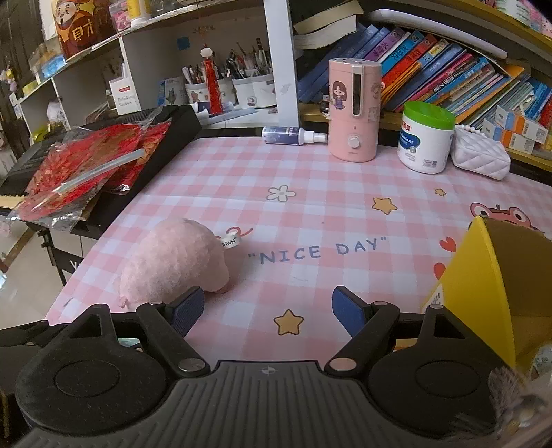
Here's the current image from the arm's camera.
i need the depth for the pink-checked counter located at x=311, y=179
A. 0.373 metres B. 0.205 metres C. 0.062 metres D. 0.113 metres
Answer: A
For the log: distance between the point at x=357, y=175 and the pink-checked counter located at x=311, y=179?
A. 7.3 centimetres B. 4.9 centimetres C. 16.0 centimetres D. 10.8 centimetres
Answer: A
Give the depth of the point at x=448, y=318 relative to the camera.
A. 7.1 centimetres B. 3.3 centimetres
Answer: A
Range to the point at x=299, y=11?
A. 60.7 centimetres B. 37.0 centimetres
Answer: B
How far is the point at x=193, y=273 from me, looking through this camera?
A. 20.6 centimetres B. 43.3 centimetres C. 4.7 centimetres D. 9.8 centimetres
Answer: A
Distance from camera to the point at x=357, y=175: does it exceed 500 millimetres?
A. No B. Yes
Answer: A
